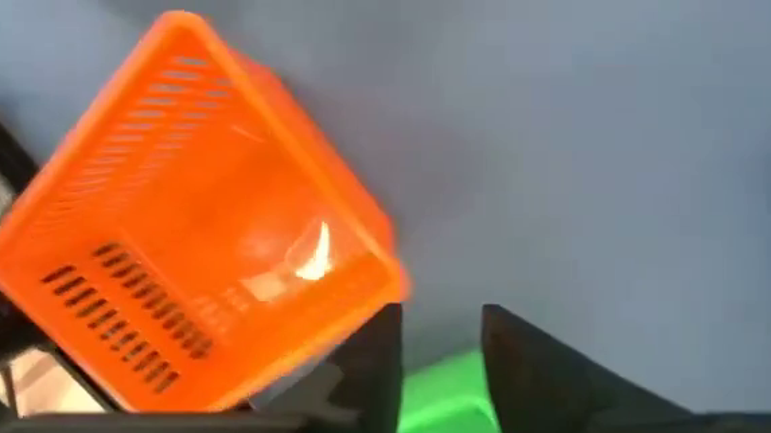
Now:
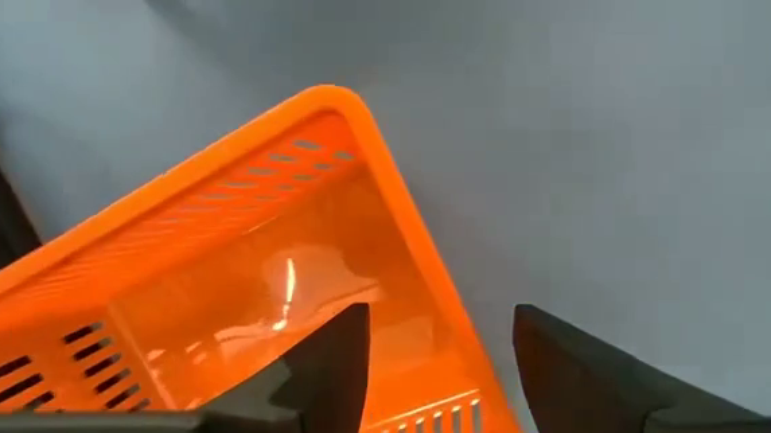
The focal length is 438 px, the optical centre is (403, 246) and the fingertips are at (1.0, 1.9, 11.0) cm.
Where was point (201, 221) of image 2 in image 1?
[139, 153]
